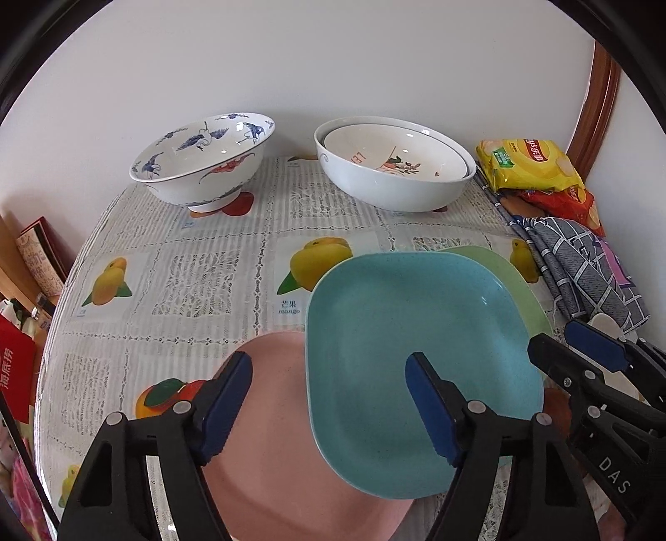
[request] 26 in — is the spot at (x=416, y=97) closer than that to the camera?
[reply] yep
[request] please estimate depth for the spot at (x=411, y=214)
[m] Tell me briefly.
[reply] The range from the camera to the spot at (x=411, y=214) is 0.28 m.
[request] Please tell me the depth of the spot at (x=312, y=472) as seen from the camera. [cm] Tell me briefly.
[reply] Seen from the camera, the spot at (x=312, y=472) lies at a depth of 13 cm.
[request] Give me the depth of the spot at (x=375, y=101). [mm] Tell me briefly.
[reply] In this image, the depth of the spot at (x=375, y=101) is roughly 309 mm.
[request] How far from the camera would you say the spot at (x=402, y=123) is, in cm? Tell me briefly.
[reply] The camera is separated from the spot at (x=402, y=123) by 31 cm.
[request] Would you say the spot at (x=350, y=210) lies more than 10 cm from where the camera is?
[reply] yep
